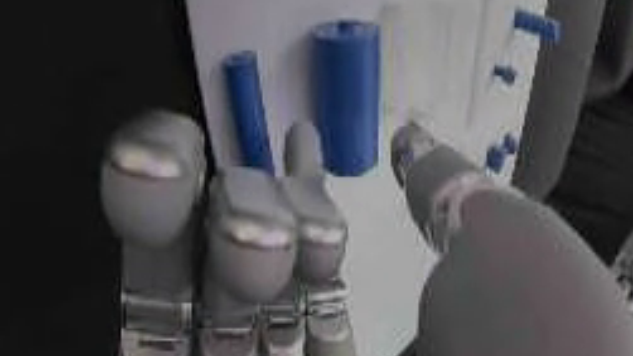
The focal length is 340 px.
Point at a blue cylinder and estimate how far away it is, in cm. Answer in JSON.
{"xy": [346, 56], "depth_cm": 14.2}
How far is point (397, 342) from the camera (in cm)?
37.6
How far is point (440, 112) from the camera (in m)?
0.254
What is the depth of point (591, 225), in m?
1.244
